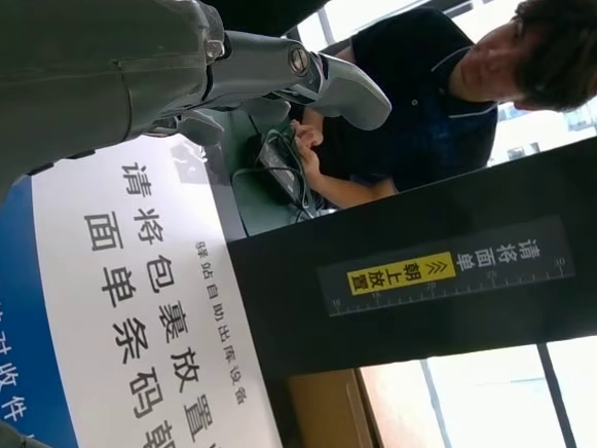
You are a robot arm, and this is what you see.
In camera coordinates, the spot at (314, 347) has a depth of 426 mm.
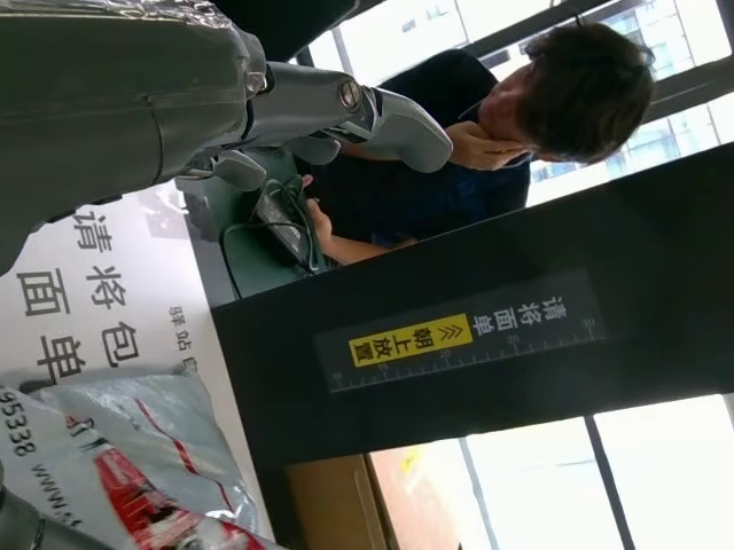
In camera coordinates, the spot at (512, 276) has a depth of 344 mm.
